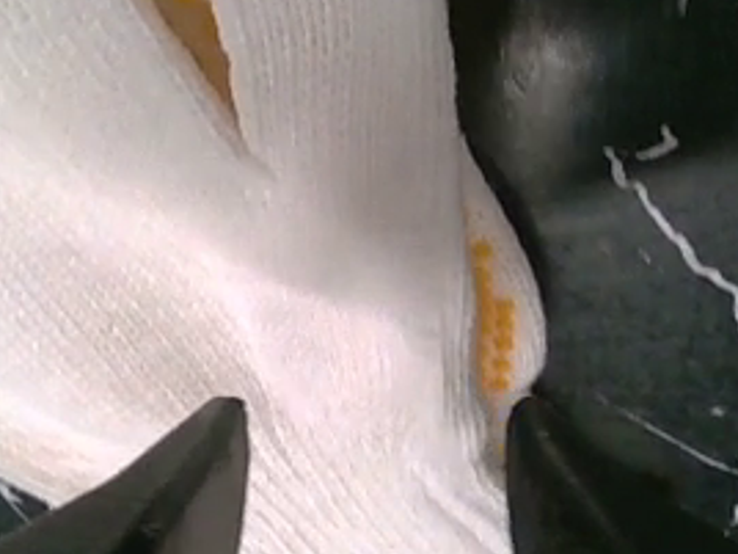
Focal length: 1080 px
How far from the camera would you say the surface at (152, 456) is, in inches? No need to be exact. About 5 in from the camera.
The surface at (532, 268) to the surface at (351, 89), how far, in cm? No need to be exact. Estimated: 5 cm.
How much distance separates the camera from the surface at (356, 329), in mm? The camera is 162 mm from the surface at (356, 329).
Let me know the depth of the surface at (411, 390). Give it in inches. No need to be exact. It's 6 in away.
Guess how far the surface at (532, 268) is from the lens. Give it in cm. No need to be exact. The depth is 17 cm.
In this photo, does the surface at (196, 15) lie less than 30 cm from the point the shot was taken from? Yes.
